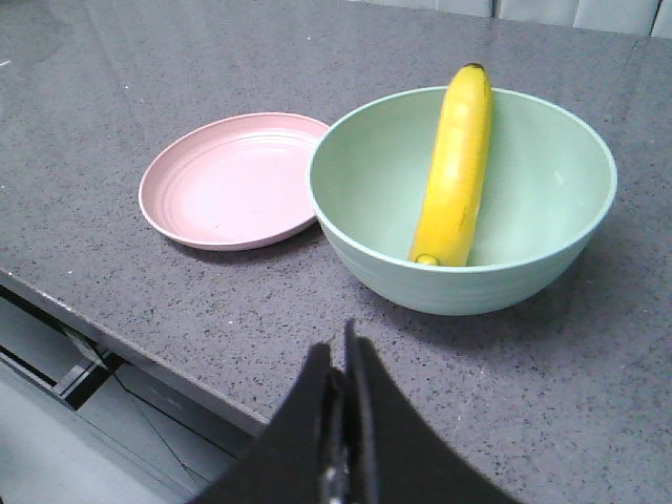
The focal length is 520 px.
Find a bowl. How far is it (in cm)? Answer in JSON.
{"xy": [549, 188], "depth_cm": 38.6}
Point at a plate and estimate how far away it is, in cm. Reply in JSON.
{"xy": [225, 189], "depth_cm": 50.1}
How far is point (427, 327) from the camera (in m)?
0.37
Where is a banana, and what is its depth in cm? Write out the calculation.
Position in the image: (446, 225)
Opposite edges: (433, 160), (484, 171)
Size in pixels = sqrt((484 - 433)^2 + (171 - 160)^2) = 52 px
Real size ≈ 3.7 cm
Depth = focal length * real size / size in pixels = 520 * 3.7 / 52 = 37.0 cm
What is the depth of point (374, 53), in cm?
68.6
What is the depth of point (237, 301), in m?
0.40
